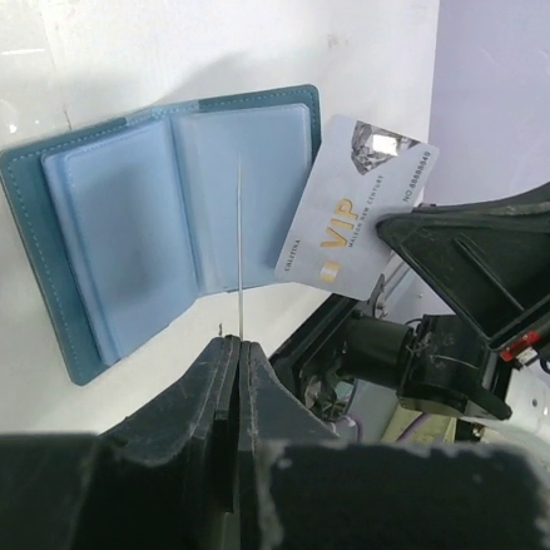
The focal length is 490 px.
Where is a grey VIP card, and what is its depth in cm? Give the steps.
Position in the image: (371, 169)
Edges: (328, 290), (385, 131)
Size in pixels = √((385 - 328)² + (290 - 131)²) = 169 px
Physical size ≈ 8.3 cm
Depth = focal length × physical size / size in pixels = 490 × 8.3 / 169 = 24.1 cm
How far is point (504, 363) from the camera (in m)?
0.405
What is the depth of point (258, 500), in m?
0.031
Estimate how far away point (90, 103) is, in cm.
19.3
